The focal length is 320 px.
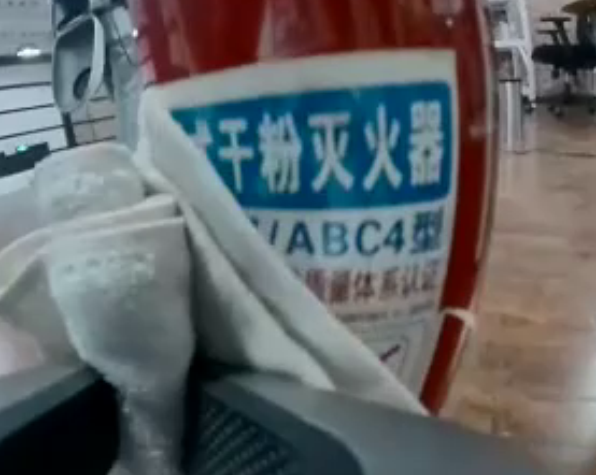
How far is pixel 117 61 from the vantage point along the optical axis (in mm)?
1266

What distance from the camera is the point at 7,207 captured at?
4.008 ft

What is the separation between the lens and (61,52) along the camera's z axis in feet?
3.640

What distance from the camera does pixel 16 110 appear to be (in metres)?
1.562

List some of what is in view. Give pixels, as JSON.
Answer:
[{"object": "cloth", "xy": [121, 256]}]

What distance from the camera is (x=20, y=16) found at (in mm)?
3560

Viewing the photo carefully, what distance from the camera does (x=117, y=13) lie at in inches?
44.03
